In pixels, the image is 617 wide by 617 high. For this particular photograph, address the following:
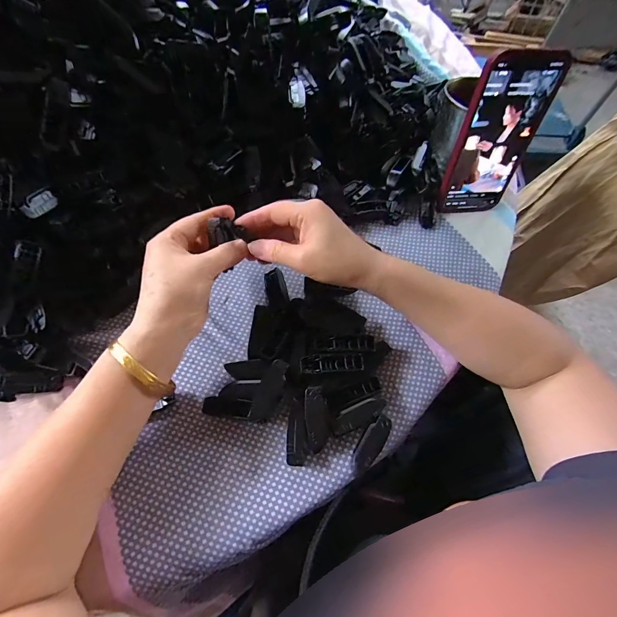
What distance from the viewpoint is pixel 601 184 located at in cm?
82.3

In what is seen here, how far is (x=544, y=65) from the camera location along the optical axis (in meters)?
0.30

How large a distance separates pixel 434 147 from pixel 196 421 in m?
0.40

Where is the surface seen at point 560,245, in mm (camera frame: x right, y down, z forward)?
(723, -182, 961)

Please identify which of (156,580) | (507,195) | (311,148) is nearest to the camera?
(156,580)

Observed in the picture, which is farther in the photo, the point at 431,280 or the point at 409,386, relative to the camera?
the point at 409,386

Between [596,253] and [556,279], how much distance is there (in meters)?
0.16

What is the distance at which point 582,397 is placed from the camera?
0.29 m

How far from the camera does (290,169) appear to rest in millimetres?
365

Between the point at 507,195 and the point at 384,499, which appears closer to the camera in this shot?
the point at 507,195

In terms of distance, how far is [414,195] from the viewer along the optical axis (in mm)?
397

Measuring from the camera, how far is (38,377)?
0.944 ft

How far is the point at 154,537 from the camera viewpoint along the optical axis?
260 mm

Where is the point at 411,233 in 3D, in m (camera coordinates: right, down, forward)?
(0.122, -0.089, 0.396)

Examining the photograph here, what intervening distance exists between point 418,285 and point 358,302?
79mm

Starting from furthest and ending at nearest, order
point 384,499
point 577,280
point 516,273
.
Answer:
1. point 516,273
2. point 577,280
3. point 384,499

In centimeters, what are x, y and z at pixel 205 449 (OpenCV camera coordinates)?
(-8.9, 12.2, 29.0)

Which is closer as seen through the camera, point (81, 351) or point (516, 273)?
point (81, 351)

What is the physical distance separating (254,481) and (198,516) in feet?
0.16

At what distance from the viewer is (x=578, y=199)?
0.87 metres

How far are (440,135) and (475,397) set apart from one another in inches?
14.62

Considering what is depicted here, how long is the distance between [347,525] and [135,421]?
1.627 ft

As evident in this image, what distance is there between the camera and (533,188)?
951 mm
